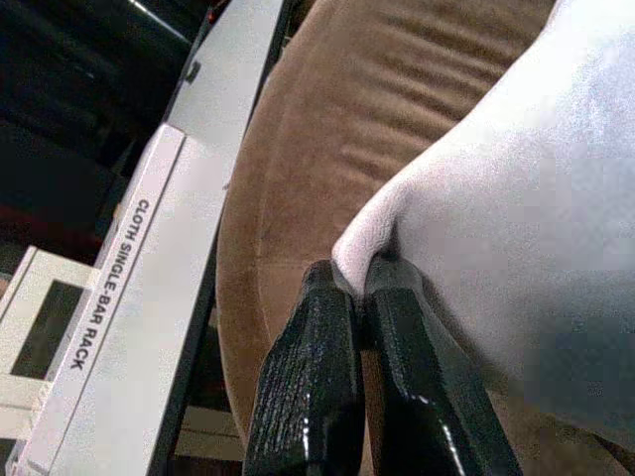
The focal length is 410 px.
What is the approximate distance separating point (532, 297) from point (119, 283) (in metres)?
0.870

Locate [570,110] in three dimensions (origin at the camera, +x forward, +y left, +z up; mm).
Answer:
(86, -53, 27)

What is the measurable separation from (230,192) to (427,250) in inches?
15.71

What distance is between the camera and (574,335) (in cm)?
8.4

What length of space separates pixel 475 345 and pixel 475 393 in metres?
0.038

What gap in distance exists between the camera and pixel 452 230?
9.1 cm

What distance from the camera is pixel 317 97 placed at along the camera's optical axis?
473 mm

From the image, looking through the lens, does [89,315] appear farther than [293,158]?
Yes

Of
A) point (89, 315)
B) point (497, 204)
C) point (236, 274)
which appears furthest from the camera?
point (89, 315)

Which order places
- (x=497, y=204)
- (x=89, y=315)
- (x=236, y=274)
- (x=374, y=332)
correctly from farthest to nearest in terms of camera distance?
(x=89, y=315) > (x=236, y=274) > (x=497, y=204) > (x=374, y=332)

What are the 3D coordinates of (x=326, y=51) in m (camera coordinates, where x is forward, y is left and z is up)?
(0.483, -0.009, 0.223)

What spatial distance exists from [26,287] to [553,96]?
1149 millimetres

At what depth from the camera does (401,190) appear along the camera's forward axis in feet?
0.293

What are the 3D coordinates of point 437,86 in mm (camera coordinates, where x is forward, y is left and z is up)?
(450, -131, 168)

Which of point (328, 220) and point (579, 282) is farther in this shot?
point (328, 220)

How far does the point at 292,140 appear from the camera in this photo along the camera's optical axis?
1.531ft

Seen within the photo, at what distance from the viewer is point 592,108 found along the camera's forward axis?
84 millimetres

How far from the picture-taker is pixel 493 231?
0.089 meters

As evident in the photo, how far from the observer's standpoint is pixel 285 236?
429mm

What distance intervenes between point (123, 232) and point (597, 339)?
88.8 cm

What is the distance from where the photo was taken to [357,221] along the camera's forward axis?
87 mm

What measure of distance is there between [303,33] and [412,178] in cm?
47.1

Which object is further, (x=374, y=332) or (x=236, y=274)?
(x=236, y=274)
